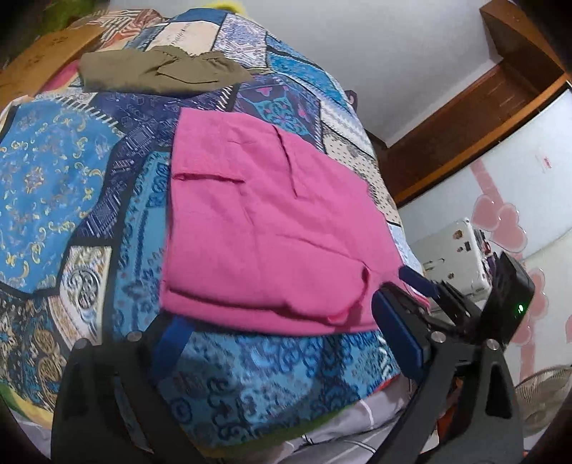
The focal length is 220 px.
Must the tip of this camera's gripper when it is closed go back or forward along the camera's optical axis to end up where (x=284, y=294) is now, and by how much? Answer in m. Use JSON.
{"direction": "back", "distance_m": 0.019}

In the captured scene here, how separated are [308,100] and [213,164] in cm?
36.6

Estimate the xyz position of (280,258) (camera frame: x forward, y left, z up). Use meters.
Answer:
(0.124, 0.004, -0.016)

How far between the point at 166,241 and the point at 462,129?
2.405 meters

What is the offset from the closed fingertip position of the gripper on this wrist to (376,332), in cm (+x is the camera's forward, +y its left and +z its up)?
(1.8, -7.0, -4.5)

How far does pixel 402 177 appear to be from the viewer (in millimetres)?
1996

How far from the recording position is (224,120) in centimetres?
18.1

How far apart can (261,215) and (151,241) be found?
2.87 inches

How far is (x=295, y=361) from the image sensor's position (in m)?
0.107

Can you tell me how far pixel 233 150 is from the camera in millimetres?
162

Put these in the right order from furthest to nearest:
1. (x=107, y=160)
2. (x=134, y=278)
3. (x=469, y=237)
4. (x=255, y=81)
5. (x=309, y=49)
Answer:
(x=309, y=49) → (x=469, y=237) → (x=255, y=81) → (x=107, y=160) → (x=134, y=278)

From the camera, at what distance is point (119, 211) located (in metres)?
0.120

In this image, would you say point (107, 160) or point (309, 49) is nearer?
point (107, 160)

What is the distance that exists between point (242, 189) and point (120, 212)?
0.294 ft

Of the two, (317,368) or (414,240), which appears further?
(414,240)

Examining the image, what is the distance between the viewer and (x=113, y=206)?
0.393ft

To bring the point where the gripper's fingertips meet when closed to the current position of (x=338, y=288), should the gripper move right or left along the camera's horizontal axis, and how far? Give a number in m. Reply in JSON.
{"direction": "right", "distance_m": 0.032}

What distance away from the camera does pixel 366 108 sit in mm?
1792

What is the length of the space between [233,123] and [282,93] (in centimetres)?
24.3

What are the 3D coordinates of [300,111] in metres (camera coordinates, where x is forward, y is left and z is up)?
(0.380, -0.026, 0.228)

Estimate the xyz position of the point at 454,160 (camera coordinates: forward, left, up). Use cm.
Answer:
(103.2, -105.3, 43.6)

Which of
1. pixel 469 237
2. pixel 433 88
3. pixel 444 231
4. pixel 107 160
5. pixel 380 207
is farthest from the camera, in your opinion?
pixel 433 88

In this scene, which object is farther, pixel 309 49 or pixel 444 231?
pixel 309 49

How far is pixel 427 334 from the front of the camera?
0.226ft

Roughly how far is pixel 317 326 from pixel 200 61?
48.8cm

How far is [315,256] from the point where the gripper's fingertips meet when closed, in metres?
0.027

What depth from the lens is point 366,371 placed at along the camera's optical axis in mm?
127
